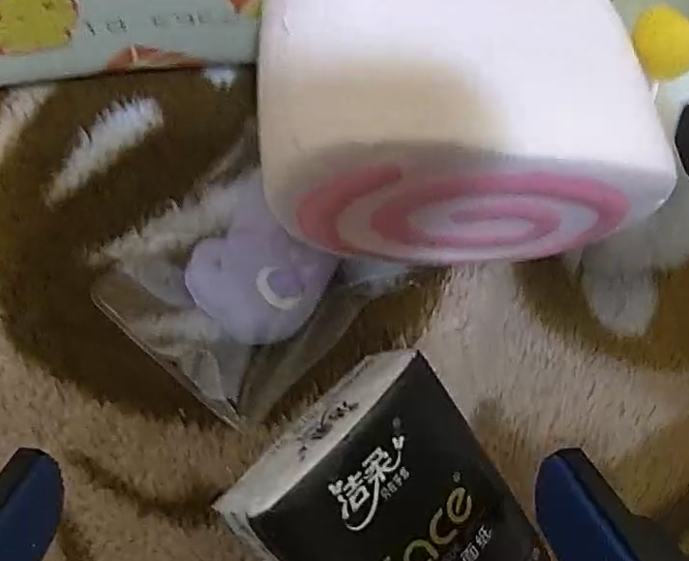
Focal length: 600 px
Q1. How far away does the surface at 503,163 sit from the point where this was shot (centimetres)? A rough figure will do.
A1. 9

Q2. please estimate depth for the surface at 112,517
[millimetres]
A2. 121

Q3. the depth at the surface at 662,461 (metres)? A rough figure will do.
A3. 0.14

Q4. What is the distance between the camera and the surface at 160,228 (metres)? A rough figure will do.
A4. 0.14

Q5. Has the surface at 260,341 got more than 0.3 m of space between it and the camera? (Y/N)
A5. N

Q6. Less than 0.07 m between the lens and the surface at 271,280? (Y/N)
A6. N

